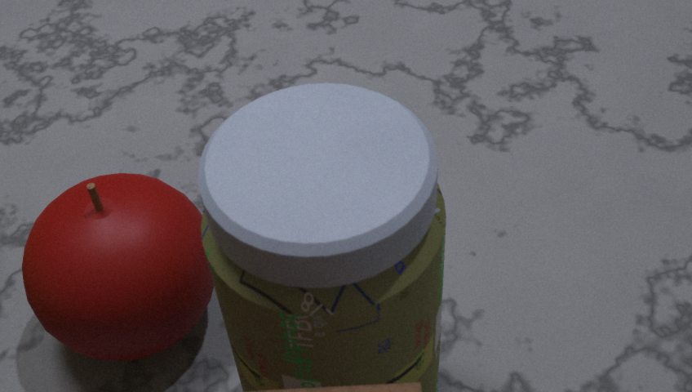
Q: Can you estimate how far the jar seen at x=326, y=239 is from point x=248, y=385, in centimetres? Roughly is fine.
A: 7
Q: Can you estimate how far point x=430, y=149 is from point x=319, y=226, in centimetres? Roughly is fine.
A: 3
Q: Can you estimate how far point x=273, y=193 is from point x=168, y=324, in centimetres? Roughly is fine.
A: 10
